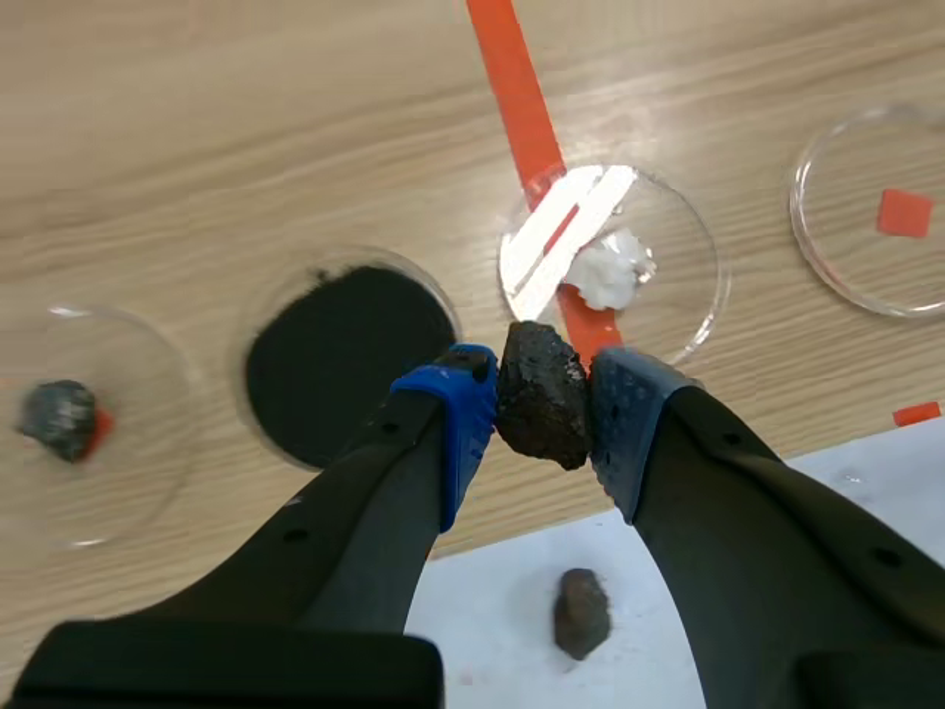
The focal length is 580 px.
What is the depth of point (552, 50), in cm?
25.6
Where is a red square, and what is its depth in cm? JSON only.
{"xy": [904, 213], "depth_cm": 24.5}
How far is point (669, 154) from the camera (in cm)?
24.9
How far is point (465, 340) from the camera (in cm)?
23.2
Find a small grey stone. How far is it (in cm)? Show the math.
Location: (61, 417)
Edges: (46, 448), (85, 387)
Span in pixels = √((85 - 46)² + (448 - 387)²) = 72 px
Real span ≈ 2.5 cm
Distance from the camera = focal length × real span / span in pixels = 580 × 2.5 / 72 = 20.1 cm
